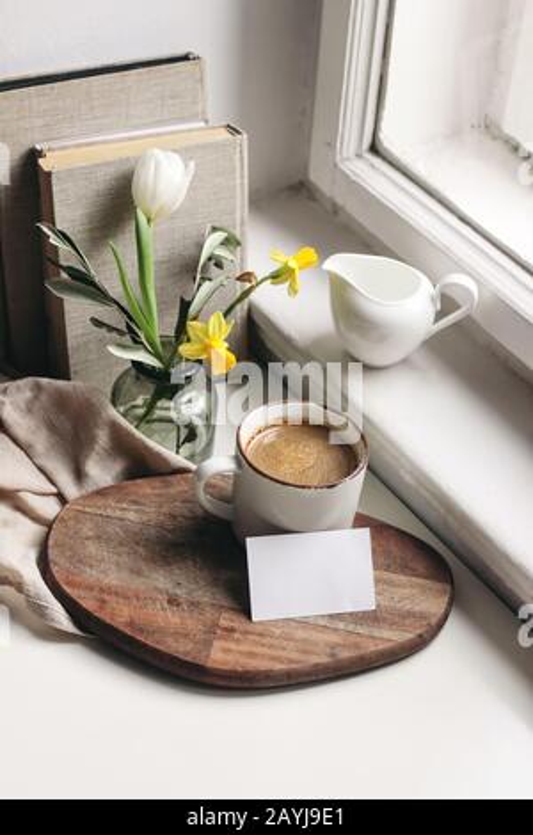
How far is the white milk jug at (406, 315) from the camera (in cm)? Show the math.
Edge pixels: (329, 300), (478, 300)
True size ≈ 11.8 cm
Size in the image = 478 - 329 = 149 px
Focal length ≈ 1180 px
Depth = focal length · true size / size in the image = 1180 · 11.8 / 149 = 93.4 cm
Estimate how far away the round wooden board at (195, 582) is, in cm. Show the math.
Edge pixels: (43, 543), (436, 636)
True size ≈ 28.1 cm
Size in the image = √((436 - 43)² + (636 - 543)²) = 404 px
Depth = focal length · true size / size in the image = 1180 · 28.1 / 404 = 82.1 cm
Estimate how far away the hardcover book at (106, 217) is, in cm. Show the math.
Edge pixels: (108, 140), (108, 394)
True size ≈ 20.1 cm
Size in the image = 394 - 140 = 254 px
Depth = focal length · true size / size in the image = 1180 · 20.1 / 254 = 93.4 cm
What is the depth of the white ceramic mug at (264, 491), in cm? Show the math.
Edge pixels: (196, 471), (366, 470)
True size ≈ 11.9 cm
Size in the image = √((366 - 196)² + (471 - 470)²) = 170 px
Depth = focal length · true size / size in the image = 1180 · 11.9 / 170 = 82.6 cm
